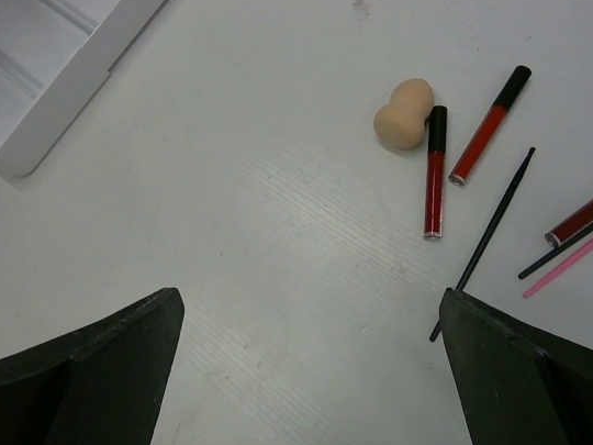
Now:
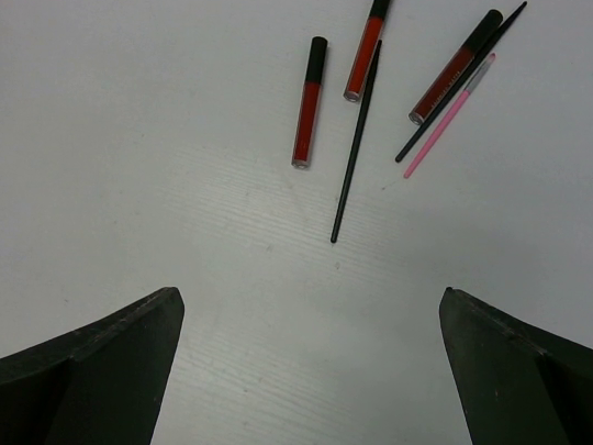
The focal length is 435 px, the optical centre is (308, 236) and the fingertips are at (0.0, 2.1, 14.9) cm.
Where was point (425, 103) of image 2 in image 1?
[566, 227]
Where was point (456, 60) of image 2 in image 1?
out of view
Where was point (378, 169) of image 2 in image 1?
[497, 280]
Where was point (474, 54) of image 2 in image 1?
out of view
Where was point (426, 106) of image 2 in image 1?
[567, 230]
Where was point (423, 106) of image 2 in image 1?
[563, 229]
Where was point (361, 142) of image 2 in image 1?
[486, 248]
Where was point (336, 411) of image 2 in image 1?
out of view
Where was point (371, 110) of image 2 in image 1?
[505, 218]
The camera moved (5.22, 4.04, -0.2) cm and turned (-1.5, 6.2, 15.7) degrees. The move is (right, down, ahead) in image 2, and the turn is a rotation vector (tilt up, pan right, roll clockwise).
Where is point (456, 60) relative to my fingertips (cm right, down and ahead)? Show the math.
In image 1: out of view, so can't triangulate
Depth ≈ 32.2 cm
Right of the camera ≈ 11.1 cm
Down from the camera ≈ -13.2 cm
Offset = (right, down, depth) - fingertips = (11.1, -13.2, 32.2) - (0.0, 2.1, 14.9) = (11.1, -15.3, 17.3) cm
Would the fingertips close on that exact spot? no
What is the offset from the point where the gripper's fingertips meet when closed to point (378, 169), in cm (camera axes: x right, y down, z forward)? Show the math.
In image 1: (497, 280)
Lens distortion: small
Corrected for the turn = (497, 280) rotated by (1.5, -6.2, -15.7) degrees = (447, 223)
Disparity in x = 447 - 378 = 69 px
Pixels from centre = 447 - 308 = 139 px
Depth = (focal length · move right - pixels from centre · move ahead) / disparity = (435 · 5.22 - 139 · (-0.2)) / 69 = (2270.7 - (-27.8)) / 69 = 2298.5 / 69 = 33.3 cm
Right of the camera = (x - centre x) · depth / focal length = (378 - 308) · 33.3 / 435 = 5.4 cm
Down from the camera = (y - centre y) · depth / focal length = (169 - 236) · 33.3 / 435 = -5.1 cm
Offset = (right, down, depth) - fingertips = (5.4, -5.1, 33.3) - (0.0, 2.1, 14.9) = (5.4, -7.2, 18.4) cm
Would the fingertips close on that exact spot? no
